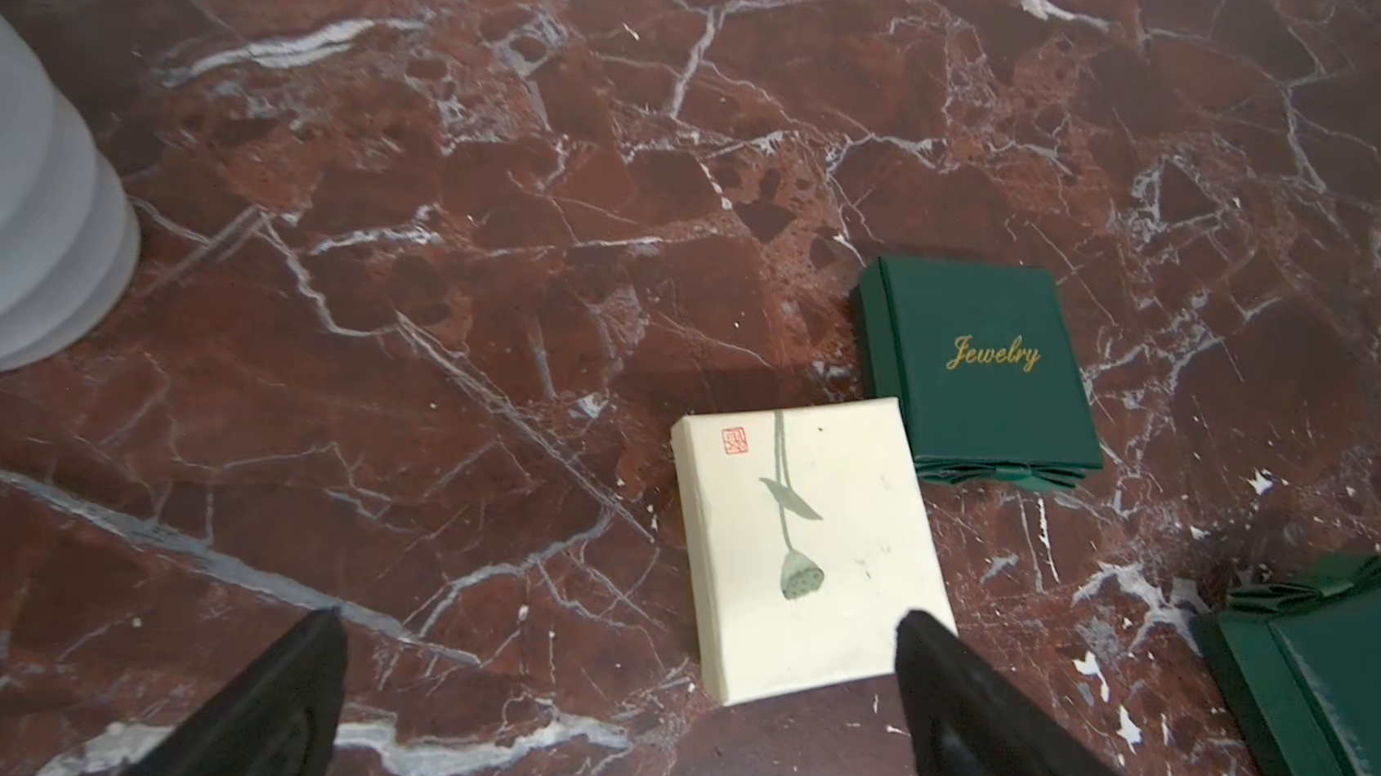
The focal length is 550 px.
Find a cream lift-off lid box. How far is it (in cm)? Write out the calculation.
Position in the image: (810, 536)
Opposite edges: (690, 562), (930, 531)
Span in the image = sqrt((930 - 690)^2 + (562 - 531)^2) = 242 px
Actual span ≈ 8.9 cm
Depth = focal length * actual span / span in the image = 550 * 8.9 / 242 = 20.2 cm
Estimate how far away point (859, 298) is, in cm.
27.2
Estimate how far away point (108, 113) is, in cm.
25.4
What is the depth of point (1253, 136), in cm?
35.5
